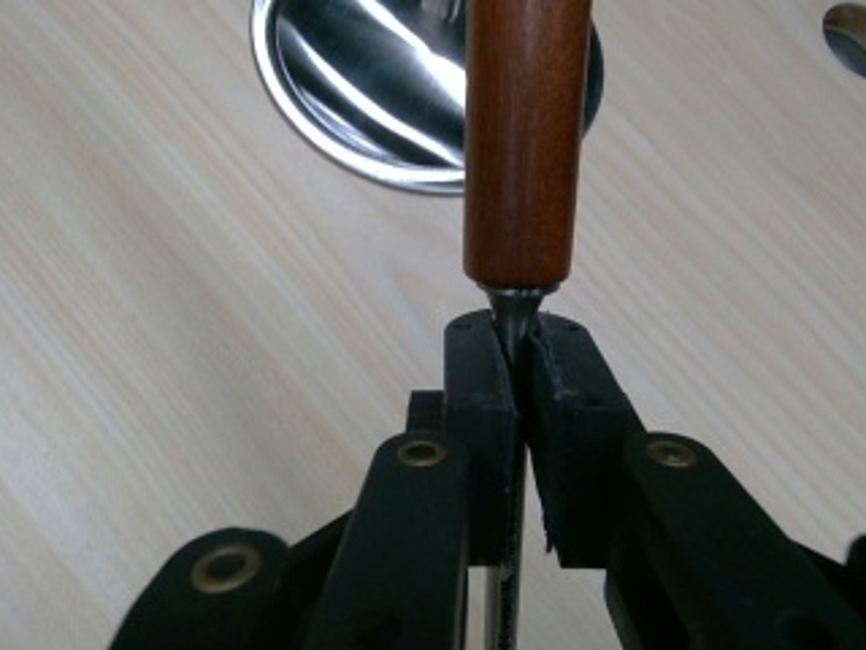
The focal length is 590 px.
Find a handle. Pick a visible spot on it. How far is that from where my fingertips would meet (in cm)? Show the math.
Where the fingertips would meet: pixel (505, 358), depth ≈ 11.2 cm
Handle: pixel (529, 33), depth ≈ 7.8 cm
Forward = object depth - fingertip depth = 7.8 - 11.2 = -3.4 cm
Right of the fingertips ≈ 0.1 cm
Down from the fingertips ≈ -4.5 cm
Straight-line distance = √(forward² + right² + down²) = √((-3.4)² + 0.1² + (-4.5)²) = 5.6 cm
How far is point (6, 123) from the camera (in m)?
0.206
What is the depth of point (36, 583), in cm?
16.7
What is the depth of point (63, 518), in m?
0.172
